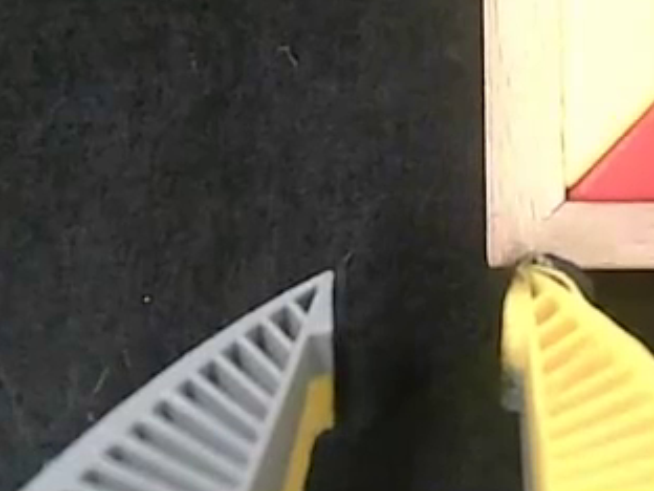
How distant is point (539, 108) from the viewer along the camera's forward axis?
13.2 centimetres

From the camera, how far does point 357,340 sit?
0.139 metres

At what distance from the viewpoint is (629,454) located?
0.297 ft

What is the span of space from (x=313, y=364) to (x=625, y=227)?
0.158ft

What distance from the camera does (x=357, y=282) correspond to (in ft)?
0.456

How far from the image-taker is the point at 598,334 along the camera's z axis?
0.352 ft

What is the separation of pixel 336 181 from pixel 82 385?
0.046 meters

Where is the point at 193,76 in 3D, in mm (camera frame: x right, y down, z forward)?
(-20, -25, 141)

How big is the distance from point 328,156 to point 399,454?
0.043m

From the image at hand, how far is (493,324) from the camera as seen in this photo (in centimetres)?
13.7

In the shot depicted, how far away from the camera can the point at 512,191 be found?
0.133 metres

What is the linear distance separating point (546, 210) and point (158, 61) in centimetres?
6.1

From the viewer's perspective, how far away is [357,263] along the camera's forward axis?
5.47 inches

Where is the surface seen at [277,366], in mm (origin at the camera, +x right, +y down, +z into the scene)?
(-6, 14, 115)

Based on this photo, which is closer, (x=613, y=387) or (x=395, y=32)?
(x=613, y=387)

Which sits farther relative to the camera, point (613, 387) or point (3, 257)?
point (3, 257)

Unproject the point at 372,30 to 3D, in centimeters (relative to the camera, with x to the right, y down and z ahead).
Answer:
(0.7, -3.2, 13.9)

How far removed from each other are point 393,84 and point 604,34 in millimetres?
31

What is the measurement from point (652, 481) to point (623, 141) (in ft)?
0.190

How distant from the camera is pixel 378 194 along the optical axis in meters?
0.139
